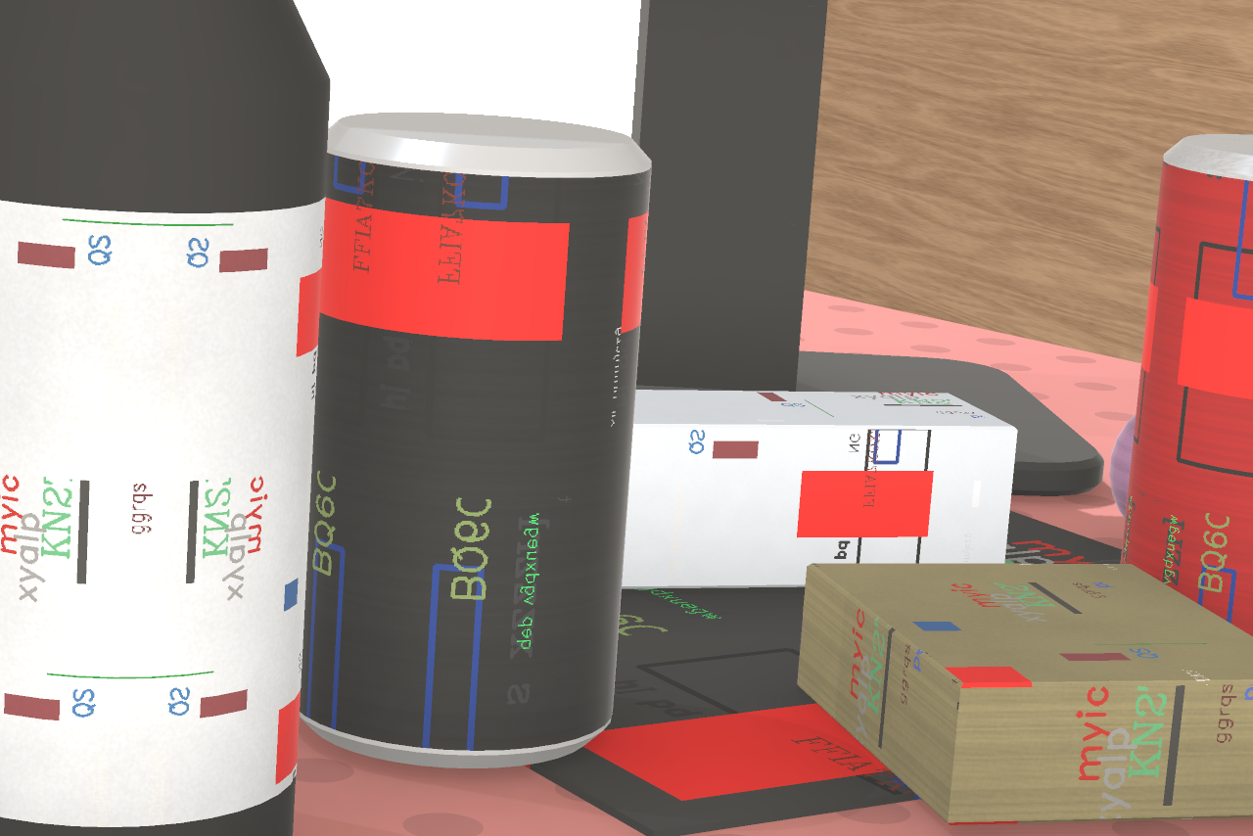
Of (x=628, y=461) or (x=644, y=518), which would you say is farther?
(x=644, y=518)

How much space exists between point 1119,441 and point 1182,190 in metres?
0.158

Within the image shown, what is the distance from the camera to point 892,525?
0.747 meters

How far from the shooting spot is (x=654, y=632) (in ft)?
2.274

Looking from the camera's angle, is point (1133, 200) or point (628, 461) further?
point (1133, 200)

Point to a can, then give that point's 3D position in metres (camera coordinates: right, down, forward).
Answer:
(472, 436), at (-0.029, 0.003, 0.568)

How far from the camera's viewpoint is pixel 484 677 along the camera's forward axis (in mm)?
578

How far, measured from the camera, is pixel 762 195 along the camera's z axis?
93.2 cm

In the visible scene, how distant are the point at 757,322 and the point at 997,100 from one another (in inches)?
171.74

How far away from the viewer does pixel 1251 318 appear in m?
0.647

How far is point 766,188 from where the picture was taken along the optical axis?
931 millimetres

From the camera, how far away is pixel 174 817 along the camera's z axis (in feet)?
1.652

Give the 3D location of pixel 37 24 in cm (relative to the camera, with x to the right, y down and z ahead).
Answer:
(-9.4, -6.3, 48.0)

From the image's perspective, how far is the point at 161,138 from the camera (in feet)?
1.569

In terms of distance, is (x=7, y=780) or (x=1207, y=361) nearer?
(x=7, y=780)

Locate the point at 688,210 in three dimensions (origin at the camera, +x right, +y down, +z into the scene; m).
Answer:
(0.019, -0.064, 0.930)

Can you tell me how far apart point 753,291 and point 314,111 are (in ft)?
1.467

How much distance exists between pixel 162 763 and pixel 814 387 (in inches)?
19.00
